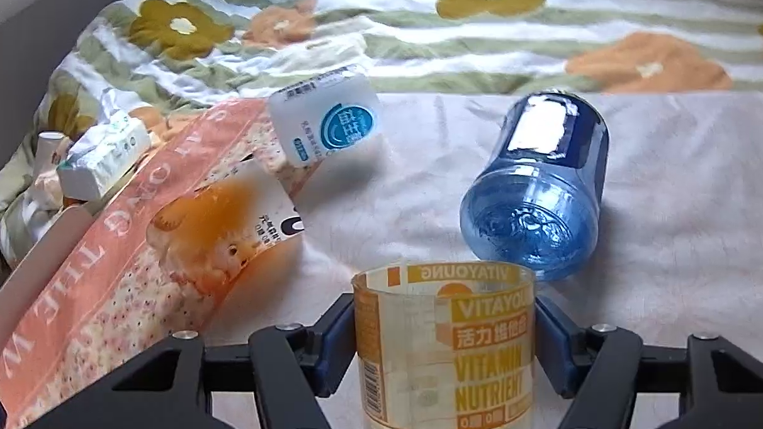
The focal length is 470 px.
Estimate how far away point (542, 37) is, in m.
0.850
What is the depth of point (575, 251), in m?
0.202
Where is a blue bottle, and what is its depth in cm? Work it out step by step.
Location: (531, 209)
Endpoints: (489, 163), (600, 203)
Apparent size = sqrt((600 - 489)^2 + (203 - 163)^2) = 118 px
True size: about 5.4 cm
Depth = focal length * true size / apparent size = 470 * 5.4 / 118 = 21.5 cm
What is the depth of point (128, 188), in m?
0.352
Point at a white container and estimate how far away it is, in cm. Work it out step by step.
Location: (322, 116)
Endpoints: (277, 135), (375, 93)
Apparent size = sqrt((375 - 277)^2 + (135 - 93)^2) = 107 px
True size: about 7.4 cm
Depth = focal length * true size / apparent size = 470 * 7.4 / 107 = 32.5 cm
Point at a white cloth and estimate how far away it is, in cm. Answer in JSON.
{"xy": [724, 187], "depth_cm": 25.1}
